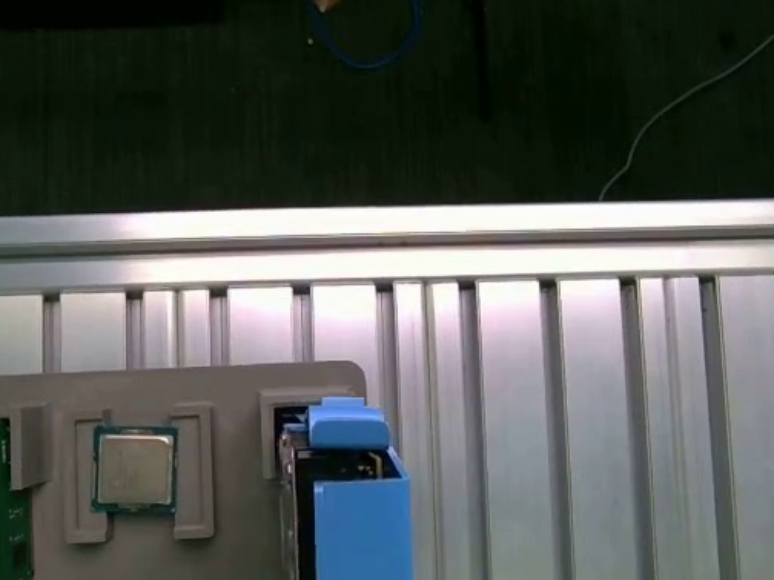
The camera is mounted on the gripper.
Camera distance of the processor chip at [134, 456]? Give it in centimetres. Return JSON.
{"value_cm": 26.3}
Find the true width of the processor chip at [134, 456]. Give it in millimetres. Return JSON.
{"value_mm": 34}
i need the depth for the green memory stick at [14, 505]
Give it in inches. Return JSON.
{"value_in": 10.2}
